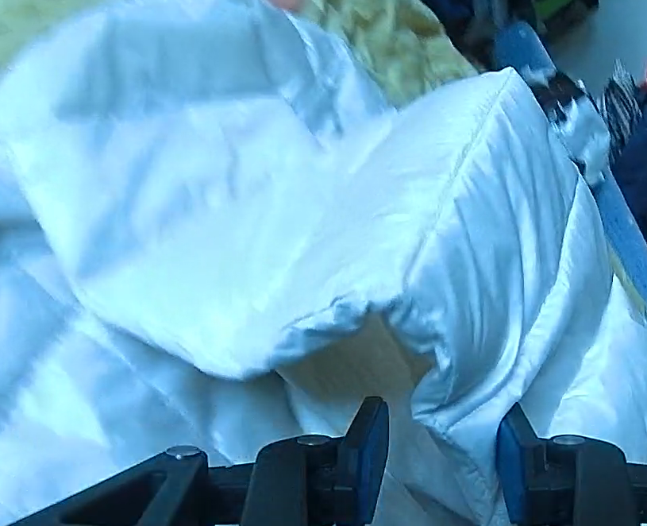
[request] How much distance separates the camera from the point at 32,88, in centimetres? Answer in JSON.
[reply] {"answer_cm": 17.3}
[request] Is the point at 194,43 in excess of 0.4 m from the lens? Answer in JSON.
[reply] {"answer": false}
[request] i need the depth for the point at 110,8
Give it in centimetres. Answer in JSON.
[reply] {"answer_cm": 19.3}
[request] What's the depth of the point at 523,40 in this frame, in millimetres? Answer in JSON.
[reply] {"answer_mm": 850}
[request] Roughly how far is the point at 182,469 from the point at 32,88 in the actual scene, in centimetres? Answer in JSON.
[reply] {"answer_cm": 14.1}
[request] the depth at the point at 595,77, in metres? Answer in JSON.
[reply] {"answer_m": 2.143}
